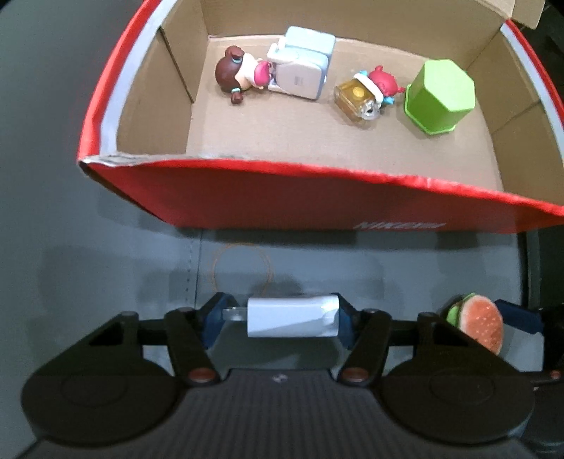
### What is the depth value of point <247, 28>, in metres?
0.208

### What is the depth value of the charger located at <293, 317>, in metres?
0.131

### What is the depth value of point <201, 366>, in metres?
0.065

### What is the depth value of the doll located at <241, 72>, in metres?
0.178

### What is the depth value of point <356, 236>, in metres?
0.184

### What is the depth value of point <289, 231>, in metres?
0.184

